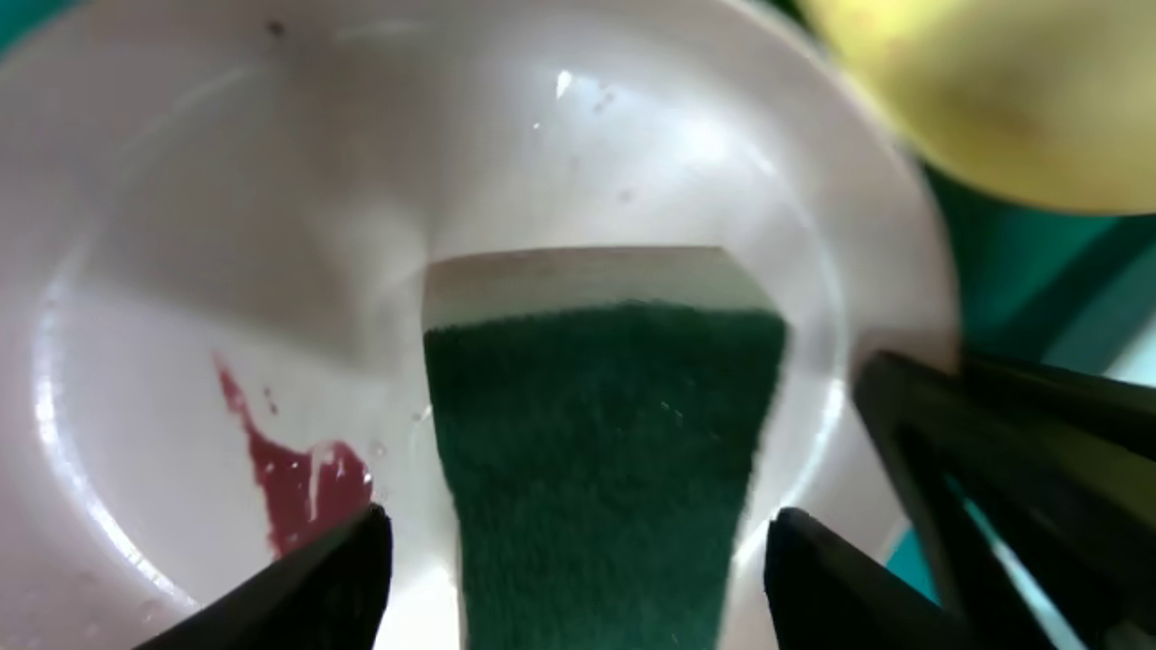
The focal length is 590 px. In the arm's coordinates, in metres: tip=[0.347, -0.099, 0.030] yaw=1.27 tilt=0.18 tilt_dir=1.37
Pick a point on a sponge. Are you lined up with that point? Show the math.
Sponge: at (605, 434)
Spot straight below the gripper: (572, 526)
Offset right in the picture ≈ 0.006 m
Offset up in the picture ≈ 0.019 m
Picture right, in the arm's axes = (cos(yaw), sin(yaw)) = (cos(1.27), sin(1.27)) = (0.296, 0.955)
Picture up, in the arm's axes = (-sin(yaw), cos(yaw)) = (-0.955, 0.296)
Move = offset right × picture right + offset up × picture up = 0.006 × (0.296, 0.955) + 0.019 × (-0.955, 0.296) = (-0.016, 0.011) m
Goal = tip + move = (0.347, -0.099) + (-0.016, 0.011) = (0.331, -0.088) m
Distance to move = √((-0.016)² + 0.011²) = 0.019 m
Lined up (within 0.02 m)? 0.019 < 0.02, so yes
